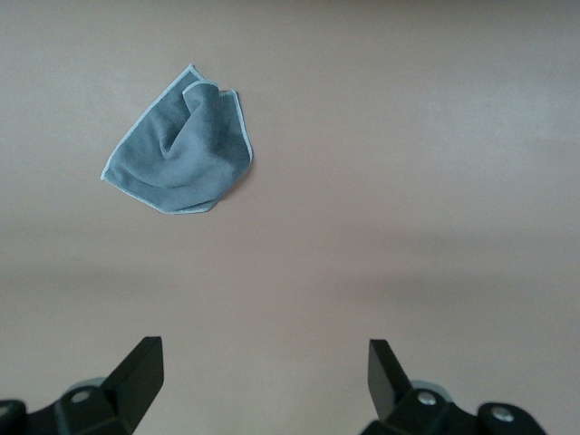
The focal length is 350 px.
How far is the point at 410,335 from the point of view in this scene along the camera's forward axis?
611 mm

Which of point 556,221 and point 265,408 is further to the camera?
point 265,408

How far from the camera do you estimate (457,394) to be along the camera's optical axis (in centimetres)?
63.1

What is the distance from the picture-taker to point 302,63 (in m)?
0.535

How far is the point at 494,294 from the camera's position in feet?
1.960

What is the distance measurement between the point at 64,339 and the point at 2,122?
0.375 metres

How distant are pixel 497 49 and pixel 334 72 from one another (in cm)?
25.1

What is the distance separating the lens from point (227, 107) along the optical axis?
0.545 metres

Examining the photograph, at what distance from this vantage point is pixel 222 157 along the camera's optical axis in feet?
1.720

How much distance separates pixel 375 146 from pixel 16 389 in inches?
30.14

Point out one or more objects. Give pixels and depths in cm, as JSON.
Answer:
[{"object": "towel", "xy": [178, 146], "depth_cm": 53.2}]

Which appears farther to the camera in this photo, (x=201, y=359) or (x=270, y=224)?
(x=201, y=359)

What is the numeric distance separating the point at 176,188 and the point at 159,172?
0.117 ft

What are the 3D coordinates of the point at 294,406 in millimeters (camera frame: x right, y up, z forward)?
(5, -342, 636)

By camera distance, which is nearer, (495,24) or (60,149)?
(495,24)

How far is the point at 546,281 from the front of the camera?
1.946 ft

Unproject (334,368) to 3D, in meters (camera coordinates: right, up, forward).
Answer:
(0.076, -0.266, 0.622)

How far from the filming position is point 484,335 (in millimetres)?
611
